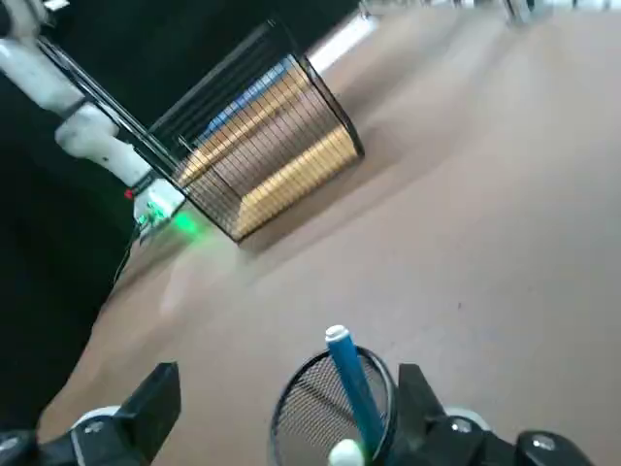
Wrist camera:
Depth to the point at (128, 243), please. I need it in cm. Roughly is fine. 120cm or so.
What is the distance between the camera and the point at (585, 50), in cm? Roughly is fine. I'd say 45cm.
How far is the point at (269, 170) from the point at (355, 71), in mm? That's roughly 403mm.
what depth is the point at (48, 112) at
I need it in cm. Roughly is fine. About 102cm.
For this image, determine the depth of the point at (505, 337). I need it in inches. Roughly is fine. Around 11in.
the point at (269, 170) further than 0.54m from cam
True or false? True
